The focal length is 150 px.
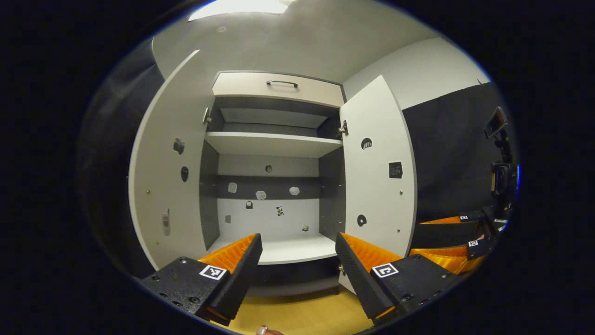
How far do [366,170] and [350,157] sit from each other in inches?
3.70

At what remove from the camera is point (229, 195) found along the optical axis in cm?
65.8

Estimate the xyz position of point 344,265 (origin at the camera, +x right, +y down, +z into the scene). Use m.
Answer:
(0.043, 0.099, 0.104)

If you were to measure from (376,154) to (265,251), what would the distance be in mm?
537

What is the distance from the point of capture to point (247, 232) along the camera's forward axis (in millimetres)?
652

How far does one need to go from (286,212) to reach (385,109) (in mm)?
652

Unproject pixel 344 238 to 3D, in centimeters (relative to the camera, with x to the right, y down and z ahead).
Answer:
(4.8, 8.0, 12.9)

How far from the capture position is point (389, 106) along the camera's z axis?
27.4cm

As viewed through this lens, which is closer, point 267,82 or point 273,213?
point 267,82

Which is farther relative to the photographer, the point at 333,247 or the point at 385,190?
the point at 333,247

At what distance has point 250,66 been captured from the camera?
53.49 inches

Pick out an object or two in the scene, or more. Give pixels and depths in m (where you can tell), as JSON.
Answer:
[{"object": "shoe cabinet", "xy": [274, 186], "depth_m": 0.723}, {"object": "wooden floor", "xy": [302, 311]}, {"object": "dark handle", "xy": [281, 83], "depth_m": 0.462}]

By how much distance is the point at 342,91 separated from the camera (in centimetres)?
53.1

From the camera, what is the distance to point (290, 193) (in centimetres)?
73.8

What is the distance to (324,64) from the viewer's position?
138.4 centimetres

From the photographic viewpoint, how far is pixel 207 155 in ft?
1.579

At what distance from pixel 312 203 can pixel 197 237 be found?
579 mm

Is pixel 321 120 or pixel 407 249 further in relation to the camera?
pixel 321 120
